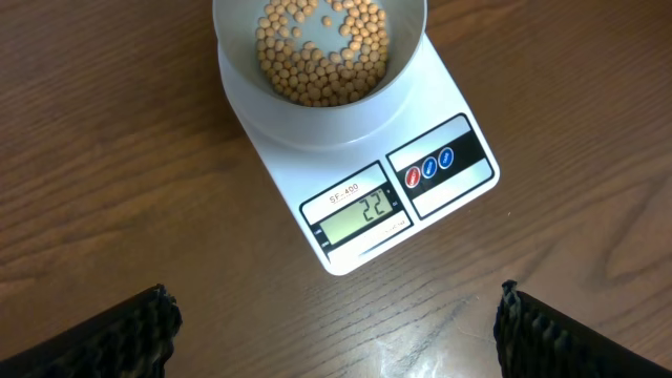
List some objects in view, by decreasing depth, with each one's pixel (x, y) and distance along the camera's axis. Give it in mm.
- white digital kitchen scale: [424, 154], 253 mm
- white bowl: [251, 92], 208 mm

